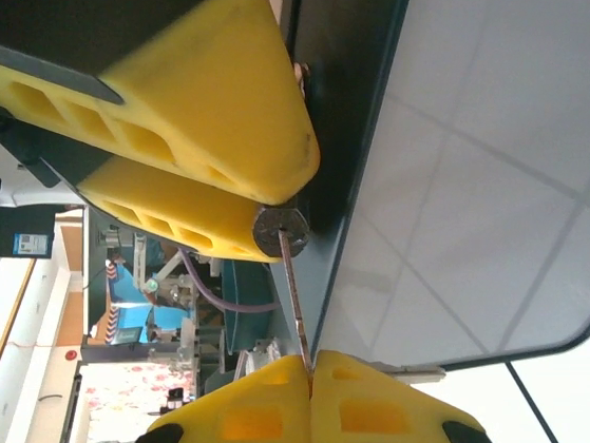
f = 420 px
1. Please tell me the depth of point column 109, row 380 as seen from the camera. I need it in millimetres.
approx. 3582 millimetres
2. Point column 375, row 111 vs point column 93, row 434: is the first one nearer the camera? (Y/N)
Y
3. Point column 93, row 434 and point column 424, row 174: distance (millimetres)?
approx. 4255 millimetres
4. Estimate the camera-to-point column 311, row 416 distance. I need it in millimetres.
approx. 65 millimetres
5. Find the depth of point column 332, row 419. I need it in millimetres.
approx. 64 millimetres
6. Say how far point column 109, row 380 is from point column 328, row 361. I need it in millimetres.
approx. 4079 millimetres
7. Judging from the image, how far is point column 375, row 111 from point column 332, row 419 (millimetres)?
approx. 63 millimetres
